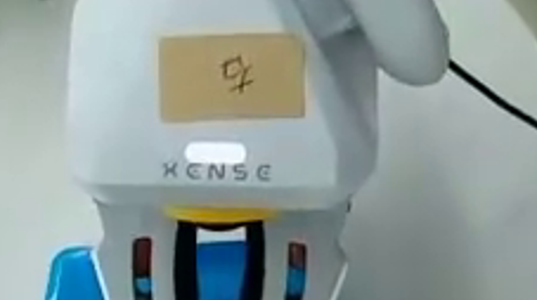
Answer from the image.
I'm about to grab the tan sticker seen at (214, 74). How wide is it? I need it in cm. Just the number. 1.5
